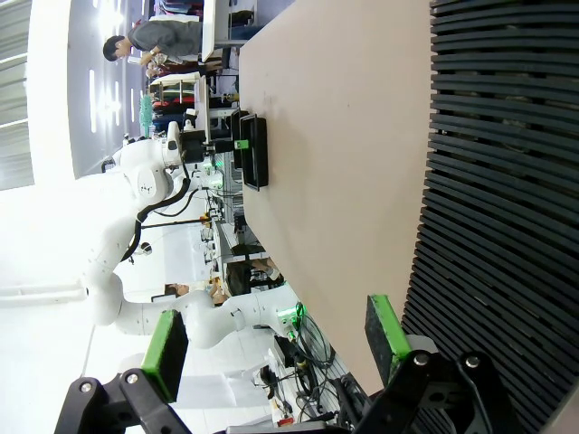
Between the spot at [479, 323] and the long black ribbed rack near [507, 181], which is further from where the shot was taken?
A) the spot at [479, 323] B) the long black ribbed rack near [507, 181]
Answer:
A
